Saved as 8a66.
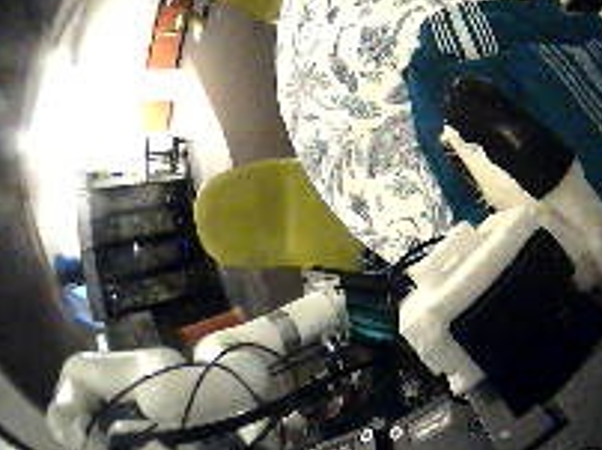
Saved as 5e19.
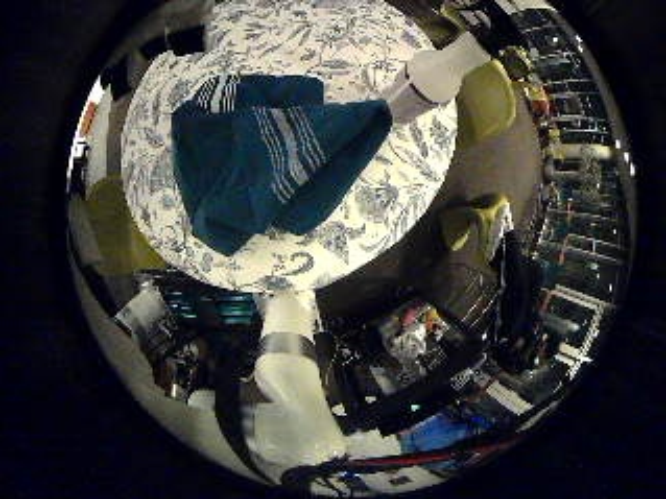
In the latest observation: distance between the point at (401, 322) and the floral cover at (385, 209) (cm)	120.1
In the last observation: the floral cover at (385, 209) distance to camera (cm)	27.8
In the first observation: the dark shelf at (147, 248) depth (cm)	323.3
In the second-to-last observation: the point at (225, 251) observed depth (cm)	94.7
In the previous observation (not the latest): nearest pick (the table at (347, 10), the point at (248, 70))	table at (347, 10)
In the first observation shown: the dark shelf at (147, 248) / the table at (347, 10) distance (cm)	394.2
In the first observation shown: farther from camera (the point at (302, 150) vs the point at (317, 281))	point at (317, 281)
